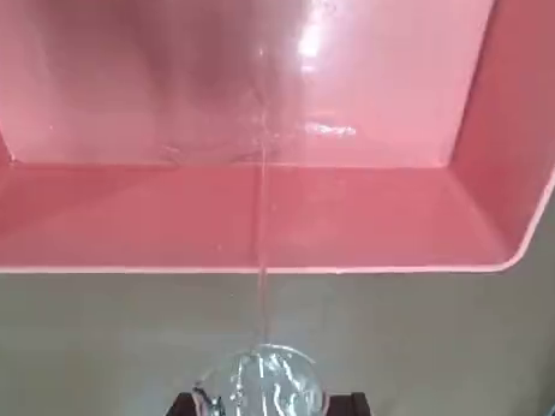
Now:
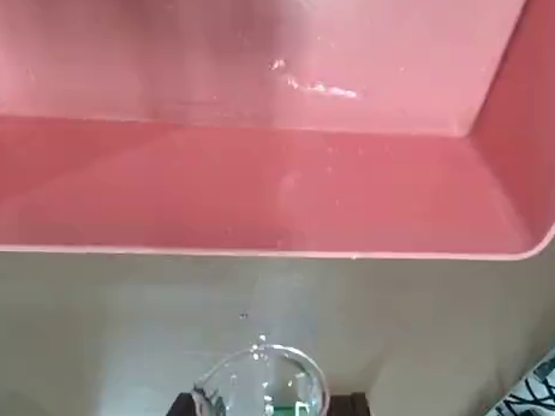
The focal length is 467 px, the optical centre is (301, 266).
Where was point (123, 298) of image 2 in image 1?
[131, 341]
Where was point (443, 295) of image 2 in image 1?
[446, 330]
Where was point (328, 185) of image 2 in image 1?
[315, 211]
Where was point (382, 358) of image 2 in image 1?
[392, 402]
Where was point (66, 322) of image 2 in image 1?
[77, 367]
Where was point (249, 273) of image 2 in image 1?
[252, 311]
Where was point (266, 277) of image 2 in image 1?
[268, 315]
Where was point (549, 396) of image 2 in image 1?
out of view
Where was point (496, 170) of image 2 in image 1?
[474, 192]
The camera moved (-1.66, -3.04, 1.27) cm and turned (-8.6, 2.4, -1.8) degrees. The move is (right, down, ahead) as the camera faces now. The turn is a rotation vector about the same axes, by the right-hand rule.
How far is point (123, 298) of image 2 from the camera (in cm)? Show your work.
Same point in image 1: (131, 341)
Lens distortion: small
Corrected for the turn = (131, 341) rotated by (8.6, -2.4, 1.8) degrees = (109, 265)
Disparity in y = 265 - 298 = -33 px
Pixels from centre = 265 - 266 = -1 px
Depth = (focal length × move down - pixels from centre × move ahead) / disparity = (467 × (-3.04) - (-1) × 1.27) / (-33) = (-1419.68 - (-1.27)) / (-33) = -1418.41 / (-33) = 43.0 cm
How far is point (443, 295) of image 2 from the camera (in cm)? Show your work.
Same point in image 1: (446, 330)
Lens distortion: small
Corrected for the turn = (446, 330) rotated by (8.6, -2.4, 1.8) degrees = (423, 263)
Disparity in y = 263 - 295 = -32 px
Pixels from centre = 263 - 266 = -3 px
Depth = (focal length × move down - pixels from centre × move ahead) / disparity = (467 × (-3.04) - (-3) × 1.27) / (-32) = (-1419.68 - (-3.81)) / (-32) = -1415.87 / (-32) = 44.2 cm
